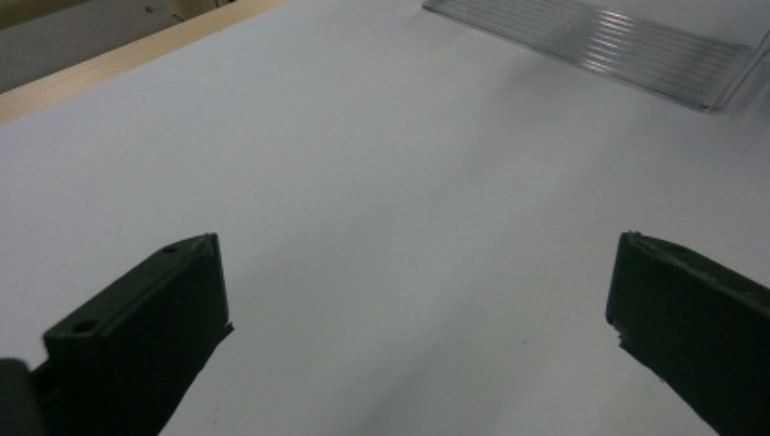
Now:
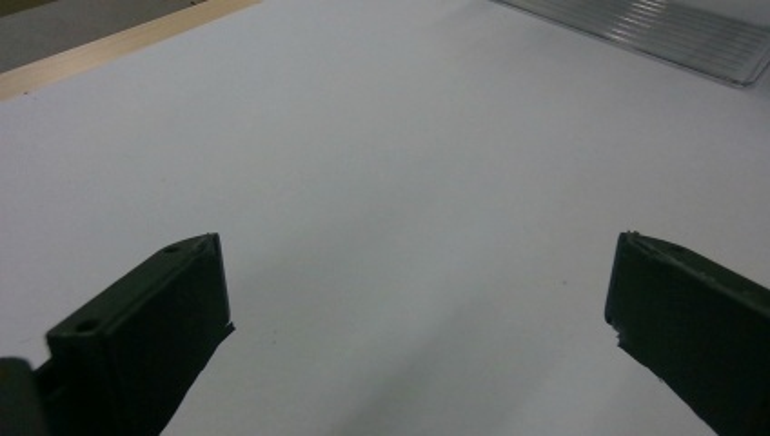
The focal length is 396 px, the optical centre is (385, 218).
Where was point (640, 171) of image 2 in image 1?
[609, 207]
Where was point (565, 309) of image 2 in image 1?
[530, 364]
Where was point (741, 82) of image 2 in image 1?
[710, 107]
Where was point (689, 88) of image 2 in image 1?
[659, 113]
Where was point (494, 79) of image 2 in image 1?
[464, 110]
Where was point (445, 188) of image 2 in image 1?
[411, 232]
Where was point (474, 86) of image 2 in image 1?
[443, 118]
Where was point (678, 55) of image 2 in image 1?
[648, 78]
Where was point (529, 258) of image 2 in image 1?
[494, 309]
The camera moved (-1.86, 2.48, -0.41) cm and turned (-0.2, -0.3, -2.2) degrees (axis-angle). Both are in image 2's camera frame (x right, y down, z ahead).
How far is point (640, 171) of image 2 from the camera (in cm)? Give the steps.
In image 1: (609, 207)
Lens distortion: small
With the camera's turn undone = (609, 207) rotated by (0.2, 0.3, 2.2) degrees = (612, 214)
Parallax in y = 214 - 171 = 43 px
Pixels from centre = 214 - 218 = -4 px
Depth = (focal length · move down - pixels from centre · move ahead) / parallax = (396 · 2.48 - (-4) · (-0.41)) / 43 = (982.08 - 1.64) / 43 = 980.44 / 43 = 22.8 cm
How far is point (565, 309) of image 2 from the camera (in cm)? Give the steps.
In image 1: (530, 364)
Lens distortion: small
With the camera's turn undone = (530, 364) rotated by (0.2, 0.3, 2.2) degrees = (526, 368)
Parallax in y = 368 - 309 = 59 px
Pixels from centre = 368 - 218 = 150 px
Depth = (focal length · move down - pixels from centre · move ahead) / parallax = (396 · 2.48 - 150 · (-0.41)) / 59 = (982.08 - (-61.5)) / 59 = 1043.58 / 59 = 17.7 cm
